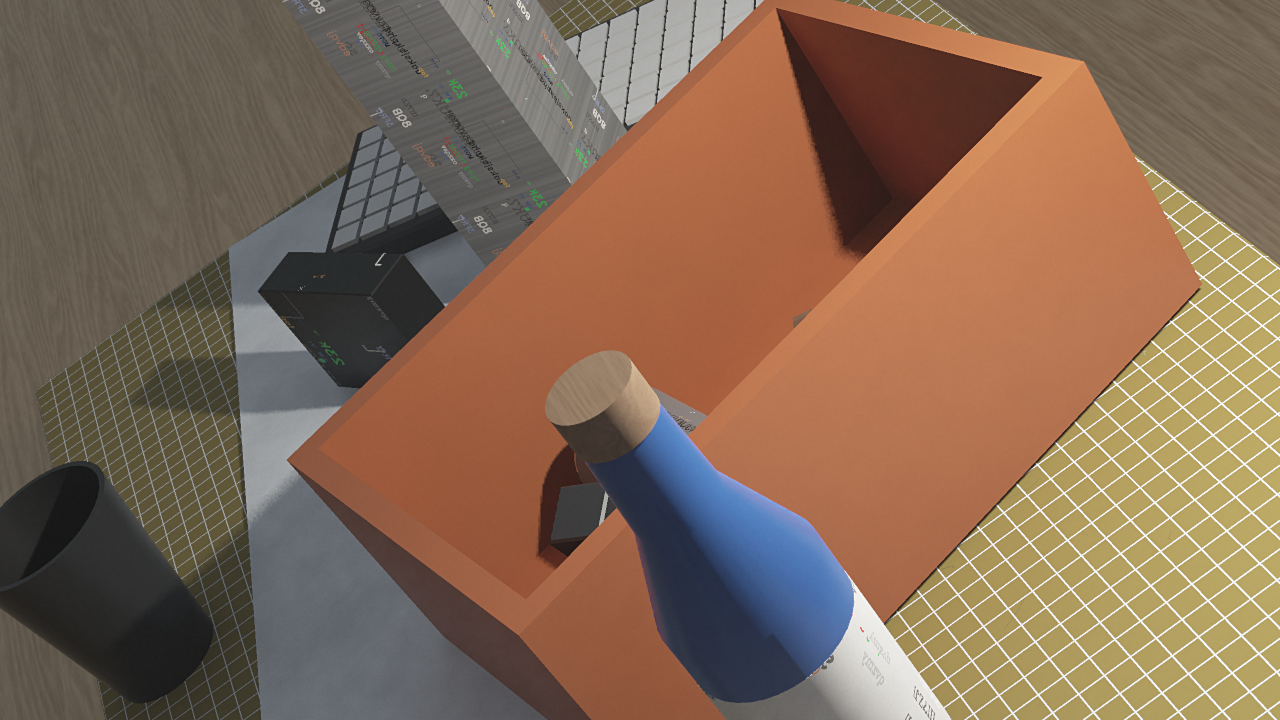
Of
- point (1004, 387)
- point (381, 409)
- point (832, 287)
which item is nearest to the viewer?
point (1004, 387)

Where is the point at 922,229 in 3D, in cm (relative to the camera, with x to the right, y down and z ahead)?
(10.3, -4.8, 86.1)

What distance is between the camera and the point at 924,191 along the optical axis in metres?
1.059

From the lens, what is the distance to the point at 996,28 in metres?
2.366

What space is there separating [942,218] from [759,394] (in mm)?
96

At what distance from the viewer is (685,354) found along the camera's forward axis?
105.5cm

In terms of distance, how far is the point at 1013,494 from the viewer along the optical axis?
92.0 cm

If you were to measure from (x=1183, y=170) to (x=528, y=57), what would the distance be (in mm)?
1054

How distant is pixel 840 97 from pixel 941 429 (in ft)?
0.705

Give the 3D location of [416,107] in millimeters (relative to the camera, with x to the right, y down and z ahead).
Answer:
(-107, -121, 1128)

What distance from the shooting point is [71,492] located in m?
1.129

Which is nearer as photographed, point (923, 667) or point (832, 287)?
point (923, 667)

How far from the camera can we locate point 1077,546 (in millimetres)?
883

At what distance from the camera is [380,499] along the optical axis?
3.014 feet

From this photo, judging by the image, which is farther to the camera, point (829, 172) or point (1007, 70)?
point (829, 172)

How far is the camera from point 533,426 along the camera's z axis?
40.25 inches

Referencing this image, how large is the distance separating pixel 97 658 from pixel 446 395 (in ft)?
0.786
